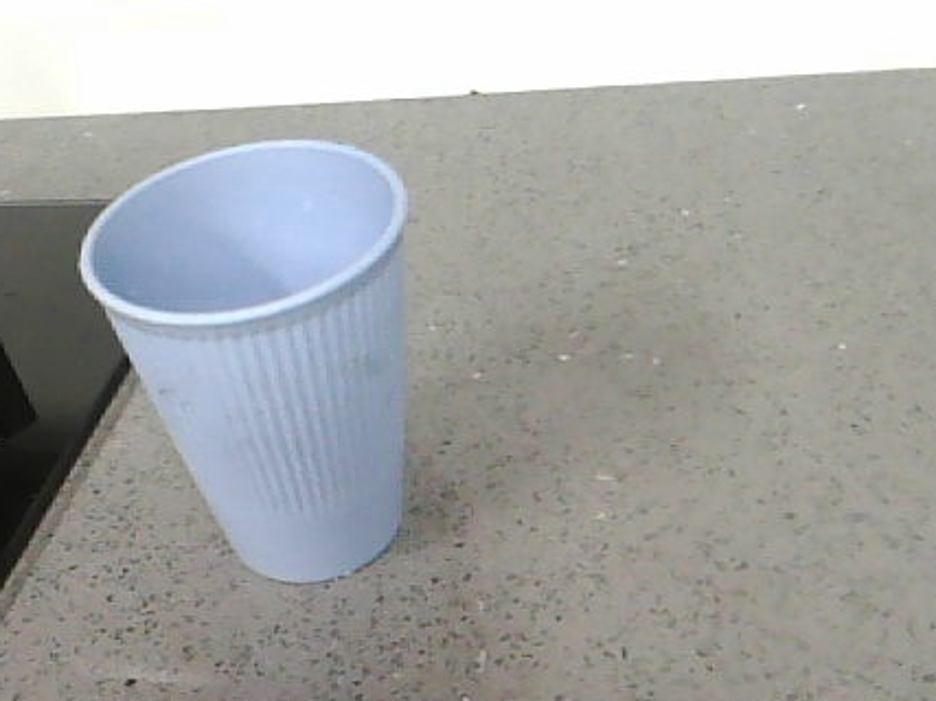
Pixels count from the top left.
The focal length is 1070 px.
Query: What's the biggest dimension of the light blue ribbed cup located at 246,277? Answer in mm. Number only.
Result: 117
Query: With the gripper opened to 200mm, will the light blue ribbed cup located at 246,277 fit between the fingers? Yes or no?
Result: yes
